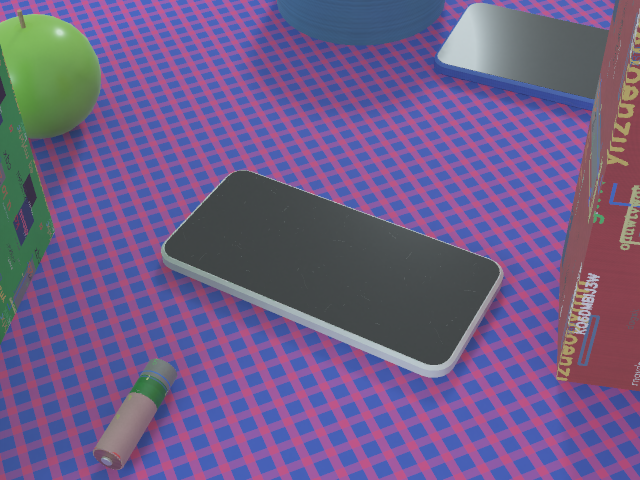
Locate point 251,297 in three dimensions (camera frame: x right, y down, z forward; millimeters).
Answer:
(-33, 27, 479)

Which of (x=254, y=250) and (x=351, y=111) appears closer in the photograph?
(x=254, y=250)

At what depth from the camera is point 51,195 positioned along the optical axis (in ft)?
1.780

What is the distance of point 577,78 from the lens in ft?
1.943

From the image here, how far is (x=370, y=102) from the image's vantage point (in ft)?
1.949

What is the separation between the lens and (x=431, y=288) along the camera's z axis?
0.477m

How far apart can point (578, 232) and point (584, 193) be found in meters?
0.017

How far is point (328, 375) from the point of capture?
0.453 metres

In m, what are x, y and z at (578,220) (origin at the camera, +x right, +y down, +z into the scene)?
(0.111, -0.008, 0.433)

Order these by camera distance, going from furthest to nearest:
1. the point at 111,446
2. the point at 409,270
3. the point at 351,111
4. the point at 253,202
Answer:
the point at 351,111, the point at 253,202, the point at 409,270, the point at 111,446

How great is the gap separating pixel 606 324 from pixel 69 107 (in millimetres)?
305

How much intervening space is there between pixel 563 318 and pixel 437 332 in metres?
0.056

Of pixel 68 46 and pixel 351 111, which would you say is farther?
pixel 351 111

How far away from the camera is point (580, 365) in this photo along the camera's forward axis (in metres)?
0.437

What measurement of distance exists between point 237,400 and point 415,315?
0.091m

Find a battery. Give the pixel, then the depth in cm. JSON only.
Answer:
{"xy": [135, 414], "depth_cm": 42.4}

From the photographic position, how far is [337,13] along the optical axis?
2.040ft

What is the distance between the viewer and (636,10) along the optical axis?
1.076 ft
